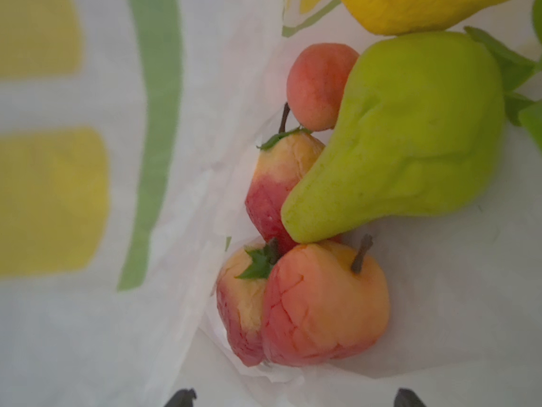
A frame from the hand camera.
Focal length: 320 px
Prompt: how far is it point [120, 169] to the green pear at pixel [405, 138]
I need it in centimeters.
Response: 32.0

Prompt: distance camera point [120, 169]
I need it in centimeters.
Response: 34.5

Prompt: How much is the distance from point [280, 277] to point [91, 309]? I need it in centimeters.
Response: 28.6

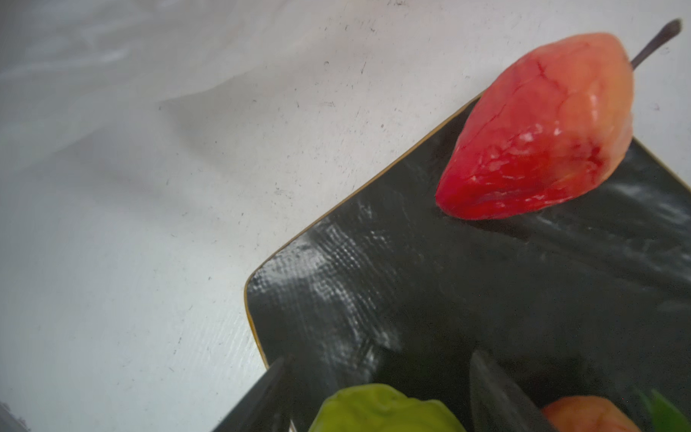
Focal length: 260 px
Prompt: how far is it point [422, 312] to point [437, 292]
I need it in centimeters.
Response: 1.2

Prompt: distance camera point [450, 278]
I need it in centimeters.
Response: 12.4

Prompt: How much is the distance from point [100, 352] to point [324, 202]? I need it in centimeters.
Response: 17.6

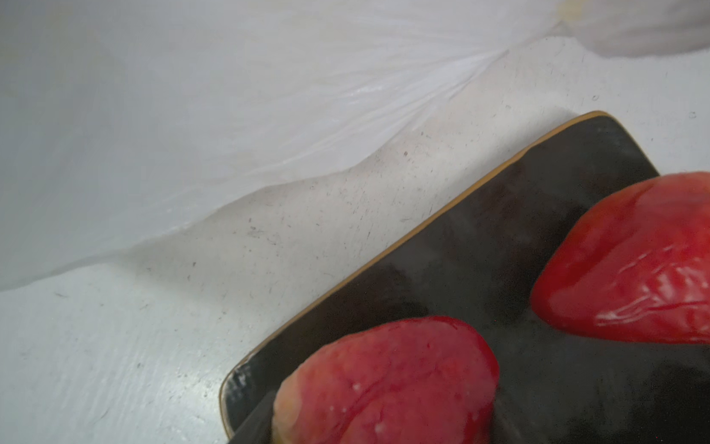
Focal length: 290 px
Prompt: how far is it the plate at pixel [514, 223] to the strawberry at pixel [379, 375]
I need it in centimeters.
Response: 9.5

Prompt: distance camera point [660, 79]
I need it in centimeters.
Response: 16.3

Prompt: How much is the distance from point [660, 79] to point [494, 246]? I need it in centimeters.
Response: 14.3

